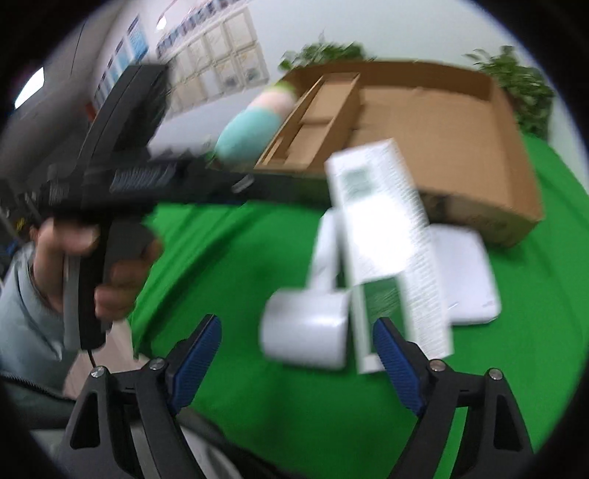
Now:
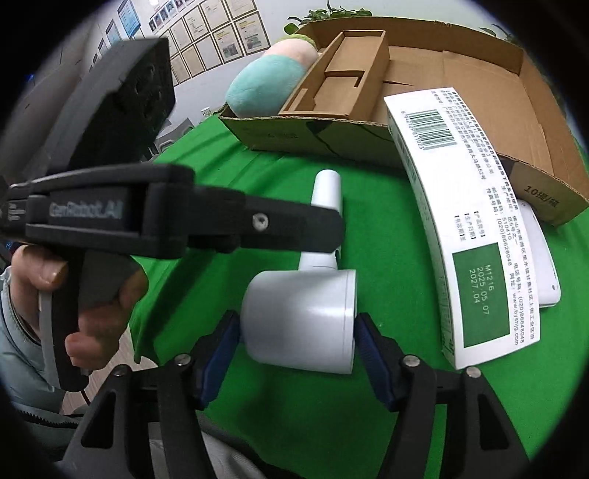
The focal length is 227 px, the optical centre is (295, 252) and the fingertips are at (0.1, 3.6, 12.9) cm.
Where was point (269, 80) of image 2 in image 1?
[250, 132]
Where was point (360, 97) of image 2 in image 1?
[321, 150]
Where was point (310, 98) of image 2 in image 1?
[284, 148]
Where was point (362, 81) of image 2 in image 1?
[325, 133]
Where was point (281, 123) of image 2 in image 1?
[255, 176]
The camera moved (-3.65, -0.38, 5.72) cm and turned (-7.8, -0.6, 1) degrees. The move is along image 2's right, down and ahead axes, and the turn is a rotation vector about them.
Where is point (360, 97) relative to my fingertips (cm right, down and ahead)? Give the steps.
Same point in image 1: (321, 150)
Lens distortion: too large to triangulate
Depth ≈ 19.7 cm
Right of the camera ≈ 7.0 cm
Down from the camera ≈ -16.9 cm
Offset = (right, down, depth) - fingertips = (7.0, -16.9, 19.7) - (0.1, 3.6, 12.9) = (6.9, -20.5, 6.8) cm
Between the fingers? no
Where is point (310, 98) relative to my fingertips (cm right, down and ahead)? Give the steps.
Same point in image 1: (284, 148)
Lens distortion: too large to triangulate
Depth ≈ 23.9 cm
Right of the camera ≈ 1.8 cm
Down from the camera ≈ -19.6 cm
Offset = (right, down, depth) - fingertips = (1.8, -19.6, 23.9) - (0.1, 3.6, 12.9) = (1.7, -23.2, 11.0) cm
Between the fingers? no
